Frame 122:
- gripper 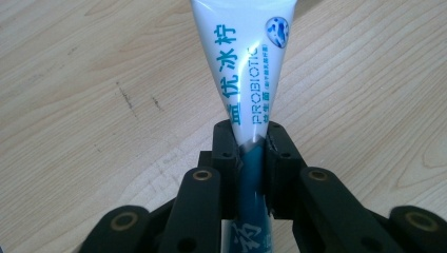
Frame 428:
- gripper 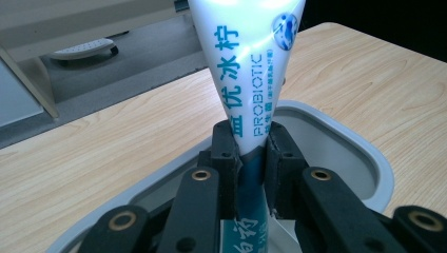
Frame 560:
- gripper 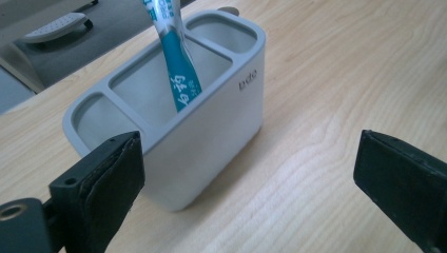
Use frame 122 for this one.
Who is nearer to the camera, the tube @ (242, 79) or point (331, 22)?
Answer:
the tube @ (242, 79)
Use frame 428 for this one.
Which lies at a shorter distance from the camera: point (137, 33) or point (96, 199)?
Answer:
point (96, 199)
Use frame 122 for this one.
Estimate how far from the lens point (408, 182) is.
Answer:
17.4 cm
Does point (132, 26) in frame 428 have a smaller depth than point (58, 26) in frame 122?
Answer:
no
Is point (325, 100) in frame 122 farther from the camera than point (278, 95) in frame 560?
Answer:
no
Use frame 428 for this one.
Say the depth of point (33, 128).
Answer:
109.4 cm
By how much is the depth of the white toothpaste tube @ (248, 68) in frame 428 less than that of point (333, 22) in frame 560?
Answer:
26.3 cm
